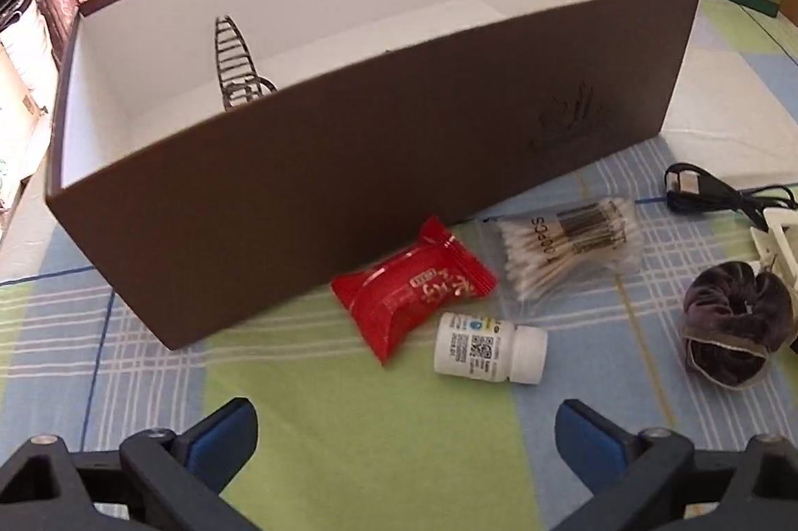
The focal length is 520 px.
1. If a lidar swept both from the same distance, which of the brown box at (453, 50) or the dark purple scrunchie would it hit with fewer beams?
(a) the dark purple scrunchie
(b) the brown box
a
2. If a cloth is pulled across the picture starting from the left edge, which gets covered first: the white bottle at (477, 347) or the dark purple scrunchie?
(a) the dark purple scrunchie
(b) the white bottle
b
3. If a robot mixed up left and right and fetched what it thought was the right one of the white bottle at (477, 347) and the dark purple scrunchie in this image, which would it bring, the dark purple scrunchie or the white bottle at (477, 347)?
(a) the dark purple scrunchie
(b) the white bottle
b
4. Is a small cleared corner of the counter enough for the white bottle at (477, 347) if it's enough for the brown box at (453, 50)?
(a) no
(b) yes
b
